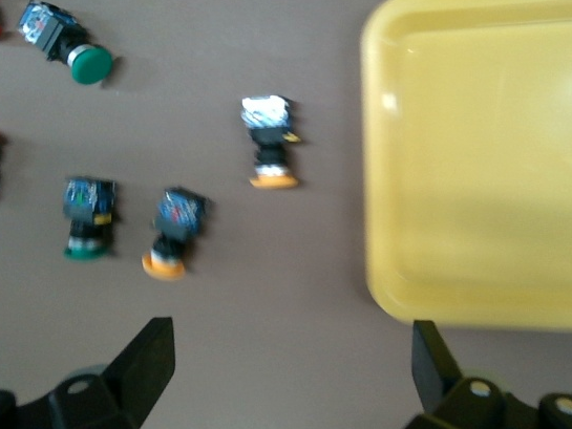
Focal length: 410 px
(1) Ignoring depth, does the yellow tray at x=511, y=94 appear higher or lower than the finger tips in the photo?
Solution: Higher.
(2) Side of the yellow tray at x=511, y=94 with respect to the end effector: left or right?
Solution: Right.
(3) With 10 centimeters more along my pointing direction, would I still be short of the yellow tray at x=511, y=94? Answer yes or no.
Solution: Yes.
